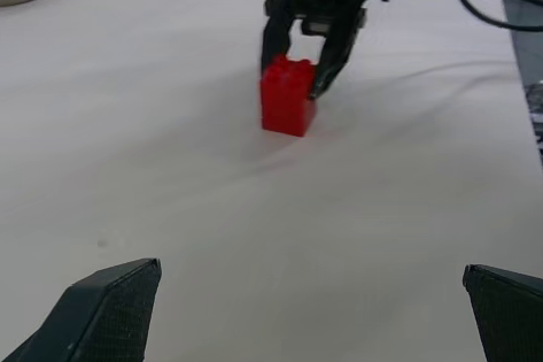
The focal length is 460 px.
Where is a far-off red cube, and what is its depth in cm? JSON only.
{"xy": [287, 92], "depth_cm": 30.4}
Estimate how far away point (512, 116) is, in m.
0.332
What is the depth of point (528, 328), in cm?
7.7
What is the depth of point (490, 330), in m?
0.091
